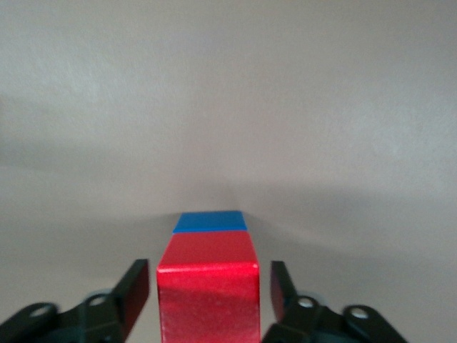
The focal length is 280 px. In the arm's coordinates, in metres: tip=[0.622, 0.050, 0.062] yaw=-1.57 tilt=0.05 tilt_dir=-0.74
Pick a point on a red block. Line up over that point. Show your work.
Red block: pixel (208, 282)
Going straight down, the gripper lands at: (212, 273)
Offset right in the picture: about -0.001 m
Offset up in the picture: about 0.011 m (measured in the arm's xy plane; from this camera angle, the point appears below the landing spot)
Picture right, in the arm's axes = (cos(yaw), sin(yaw)) = (cos(-1.57), sin(-1.57)) = (0.001, -1.000)
Picture up, in the arm's axes = (-sin(yaw), cos(yaw)) = (1.000, 0.001)
Move = offset right * picture right + offset up * picture up = -0.001 * (0.001, -1.000) + 0.011 * (1.000, 0.001) = (0.011, 0.001) m
Goal = tip + move = (0.622, 0.050) + (0.011, 0.001) = (0.633, 0.051) m
Distance to move = sqrt(0.011^2 + 0.001^2) = 0.011 m
Lined up before the move (within 0.02 m)? 0.011 < 0.02, so yes
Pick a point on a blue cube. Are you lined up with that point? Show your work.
Blue cube: pixel (211, 222)
Going straight down, the gripper lands at: (212, 273)
Offset right in the picture: about -0.002 m
Offset up in the picture: about 0.022 m
Picture right, in the arm's axes = (cos(yaw), sin(yaw)) = (cos(-1.57), sin(-1.57)) = (0.001, -1.000)
Picture up, in the arm's axes = (-sin(yaw), cos(yaw)) = (1.000, 0.001)
Move = offset right * picture right + offset up * picture up = -0.002 * (0.001, -1.000) + 0.022 * (1.000, 0.001) = (0.022, 0.002) m
Goal = tip + move = (0.622, 0.050) + (0.022, 0.002) = (0.644, 0.052) m
Distance to move = sqrt(0.022^2 + 0.002^2) = 0.022 m
Lined up (within 0.02 m)? 0.022 >= 0.02, so no
